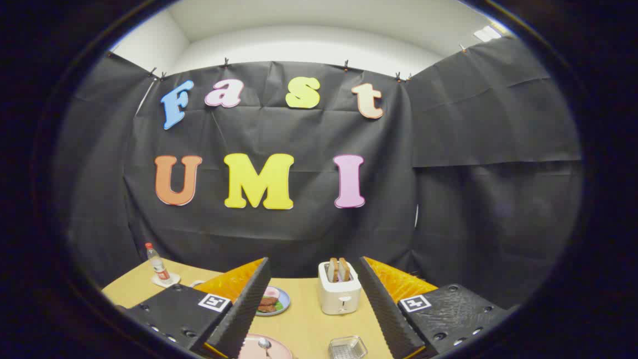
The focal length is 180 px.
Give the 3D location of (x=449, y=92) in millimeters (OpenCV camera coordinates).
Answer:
(700, -544, 646)

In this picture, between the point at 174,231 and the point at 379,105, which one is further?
the point at 379,105

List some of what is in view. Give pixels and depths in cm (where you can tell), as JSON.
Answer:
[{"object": "small bottle", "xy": [157, 264]}, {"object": "white toaster", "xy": [339, 292], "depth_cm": 41.6}, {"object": "pink plate", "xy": [255, 357]}, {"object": "wire cutlery holder", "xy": [348, 349]}]

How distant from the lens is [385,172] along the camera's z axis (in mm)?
936

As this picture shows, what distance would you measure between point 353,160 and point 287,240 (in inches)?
22.60

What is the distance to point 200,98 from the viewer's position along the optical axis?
79.0 centimetres

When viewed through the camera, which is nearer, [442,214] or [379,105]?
[442,214]

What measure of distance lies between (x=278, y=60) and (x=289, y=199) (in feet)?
3.30

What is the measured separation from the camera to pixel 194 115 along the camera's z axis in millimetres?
786

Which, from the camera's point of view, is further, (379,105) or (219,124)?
(379,105)

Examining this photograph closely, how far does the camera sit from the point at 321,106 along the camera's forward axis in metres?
0.91

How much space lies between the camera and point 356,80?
3.176 ft

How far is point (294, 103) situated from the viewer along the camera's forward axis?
88.3 cm

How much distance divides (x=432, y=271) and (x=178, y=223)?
4.676 ft

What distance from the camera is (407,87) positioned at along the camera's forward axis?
968 mm

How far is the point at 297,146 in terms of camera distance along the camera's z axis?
874 millimetres

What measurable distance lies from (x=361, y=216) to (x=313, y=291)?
502 millimetres

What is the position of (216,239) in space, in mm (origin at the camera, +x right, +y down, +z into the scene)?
(-528, 349, 755)
